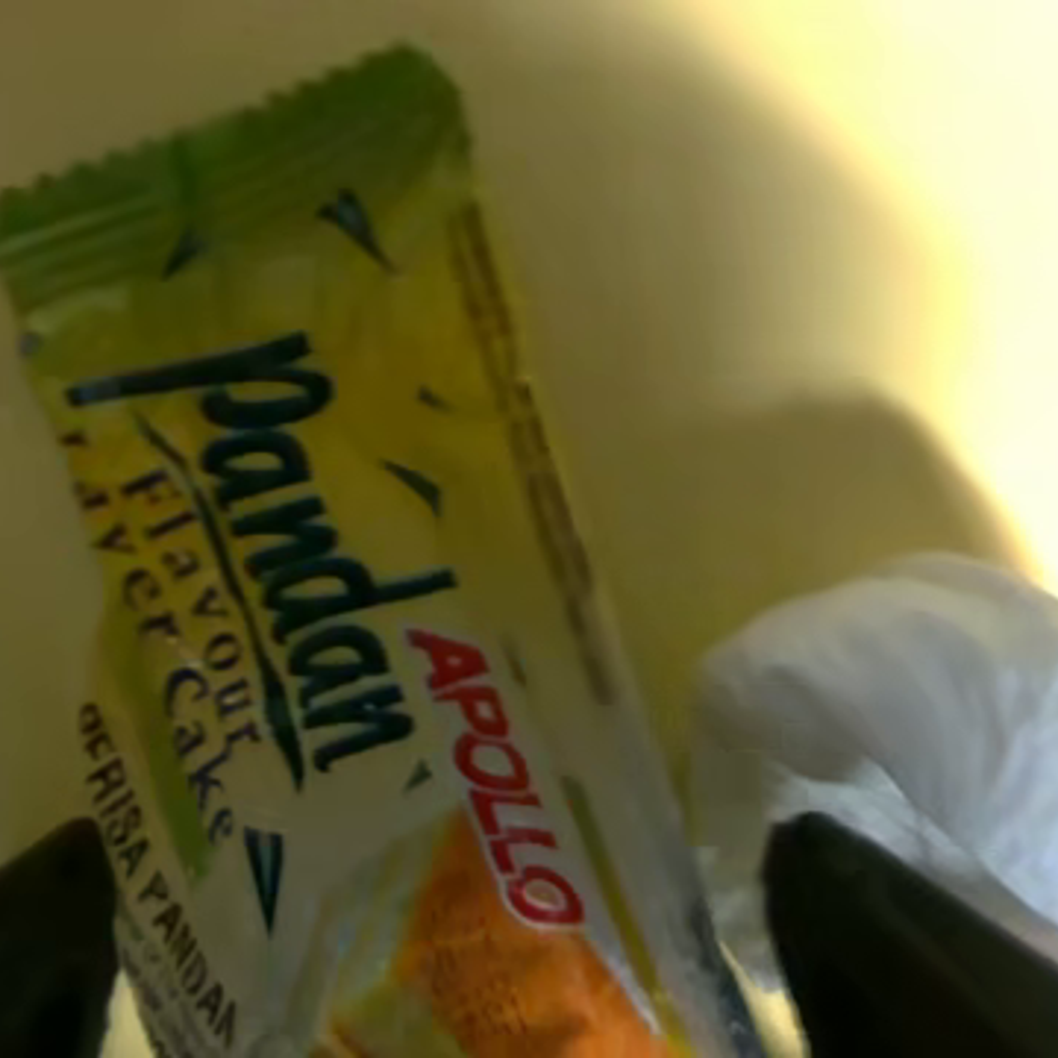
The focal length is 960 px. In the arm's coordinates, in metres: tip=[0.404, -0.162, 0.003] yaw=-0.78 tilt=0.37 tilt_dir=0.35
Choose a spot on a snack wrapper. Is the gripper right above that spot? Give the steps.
Snack wrapper: at (383, 806)
Going straight down, the gripper lands at: (430, 868)
Offset right in the image ~ -0.006 m
Offset up in the image ~ 0.011 m
Image right, in the arm's axes = (cos(yaw), sin(yaw)) = (cos(-0.78), sin(-0.78)) = (0.711, -0.703)
Image up, in the arm's axes = (-sin(yaw), cos(yaw)) = (0.703, 0.711)
Move = offset right * image right + offset up * image up = -0.006 * (0.711, -0.703) + 0.011 * (0.703, 0.711) = (0.003, 0.012) m
Target = tip + move = (0.404, -0.162) + (0.003, 0.012) = (0.407, -0.150) m
Length of the move = sqrt(0.003**2 + 0.012**2) = 0.012 m
Lined up (within 0.02 m)? 0.012 < 0.02, so yes
